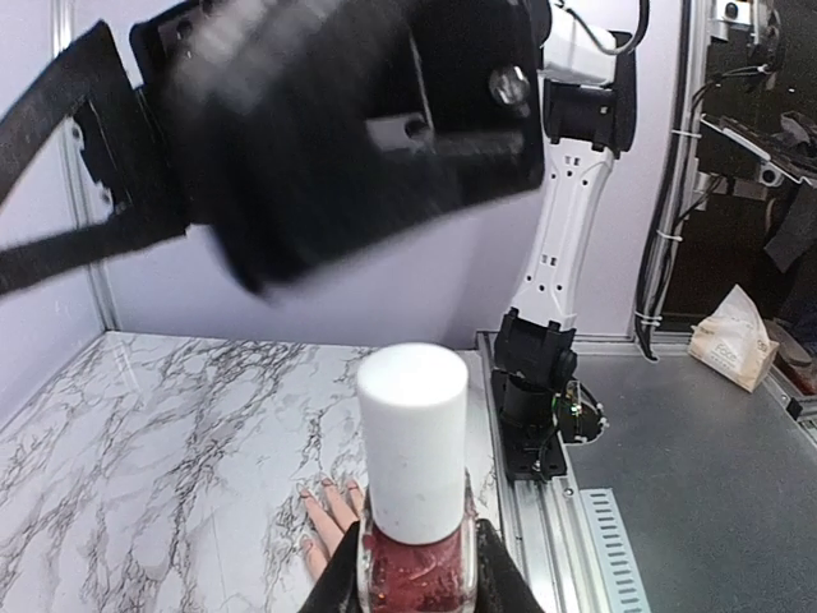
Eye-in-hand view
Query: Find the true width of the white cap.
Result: 1.4 centimetres
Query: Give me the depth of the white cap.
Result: 5.6 centimetres
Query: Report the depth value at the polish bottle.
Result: 6.0 centimetres
